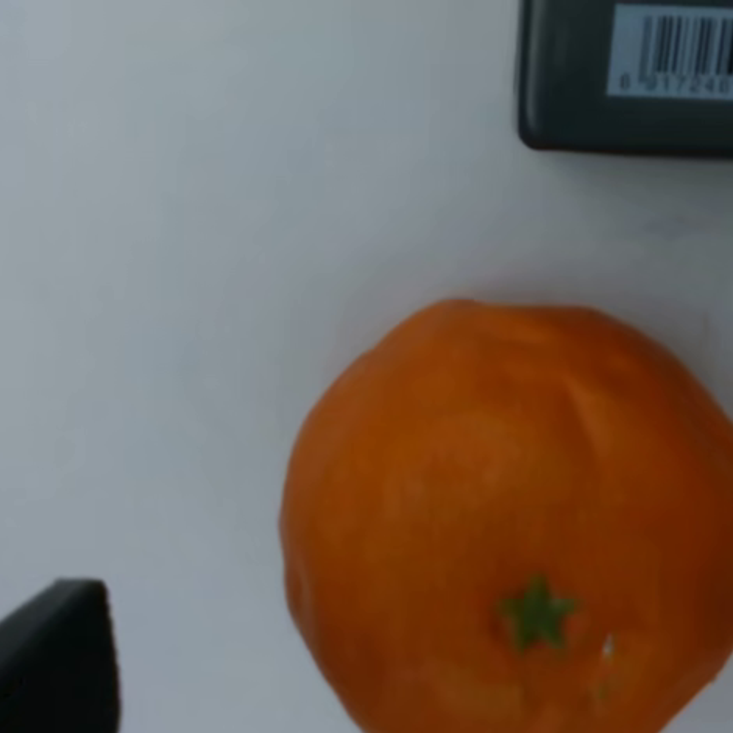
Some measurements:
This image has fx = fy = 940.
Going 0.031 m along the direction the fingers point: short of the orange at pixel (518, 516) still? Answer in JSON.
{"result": false}

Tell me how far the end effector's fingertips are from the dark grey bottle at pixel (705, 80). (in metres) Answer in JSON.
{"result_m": 0.087}

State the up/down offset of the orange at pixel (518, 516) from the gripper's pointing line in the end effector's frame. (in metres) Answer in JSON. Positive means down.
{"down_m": -0.008}

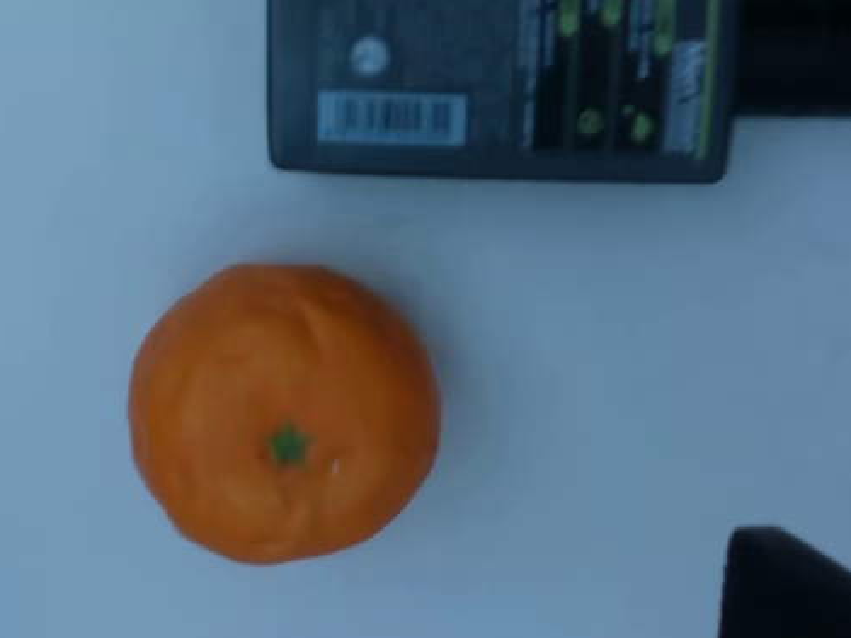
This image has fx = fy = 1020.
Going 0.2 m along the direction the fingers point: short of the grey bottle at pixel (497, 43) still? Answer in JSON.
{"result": false}

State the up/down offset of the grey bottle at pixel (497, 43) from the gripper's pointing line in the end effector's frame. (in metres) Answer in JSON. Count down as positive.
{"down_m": -0.045}

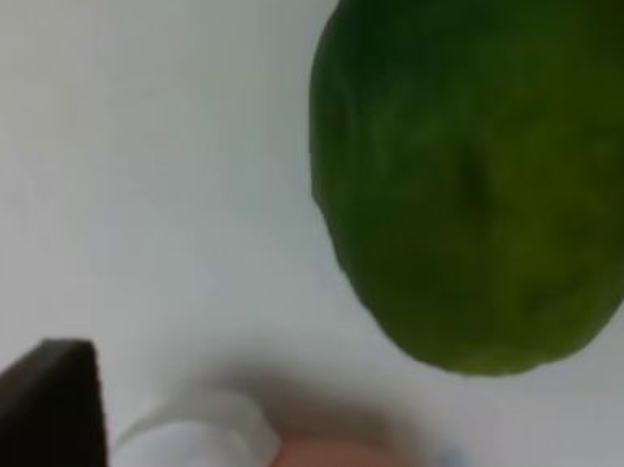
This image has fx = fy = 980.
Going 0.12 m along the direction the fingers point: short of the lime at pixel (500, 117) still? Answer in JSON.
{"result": false}

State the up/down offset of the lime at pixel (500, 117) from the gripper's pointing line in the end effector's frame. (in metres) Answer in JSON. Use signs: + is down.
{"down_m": -0.016}

